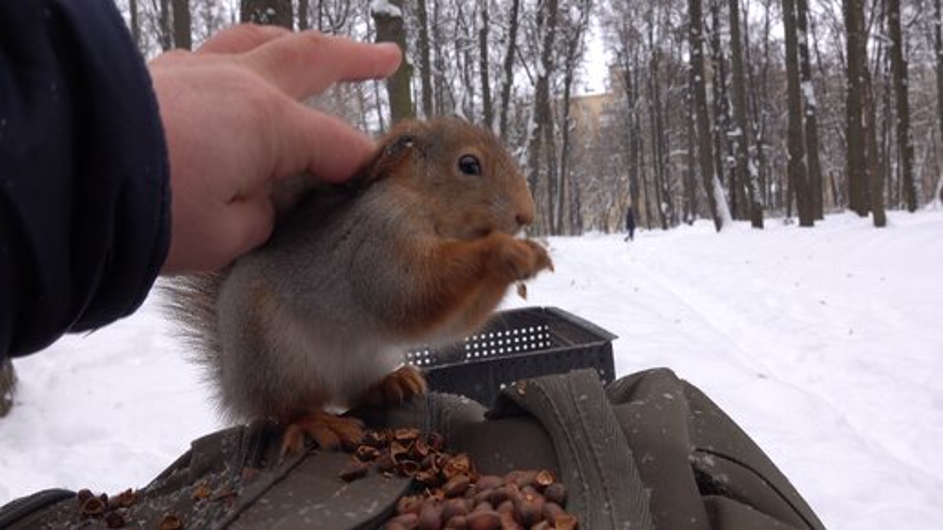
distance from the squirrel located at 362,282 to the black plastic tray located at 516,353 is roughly 266 millimetres
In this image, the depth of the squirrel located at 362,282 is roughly 619 millimetres.
